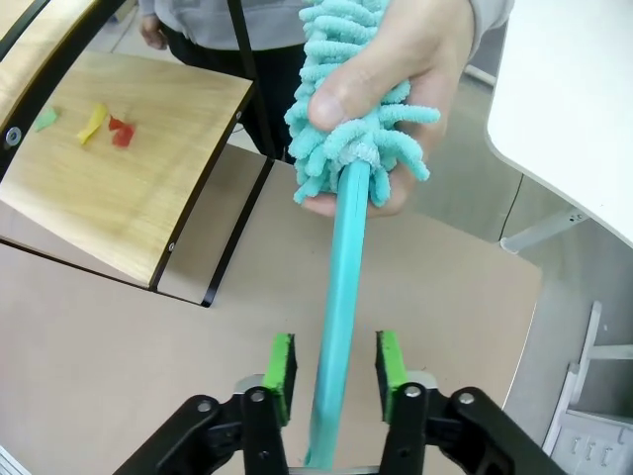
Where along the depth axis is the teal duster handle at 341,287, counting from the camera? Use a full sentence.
Relative to the camera, the teal duster handle at 341,287 sits at a depth of 142 mm.
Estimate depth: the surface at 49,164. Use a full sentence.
Relative to the camera, the surface at 49,164 sits at a depth of 282 mm.
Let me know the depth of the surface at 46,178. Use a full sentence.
The surface at 46,178 has a depth from the camera of 278 mm.
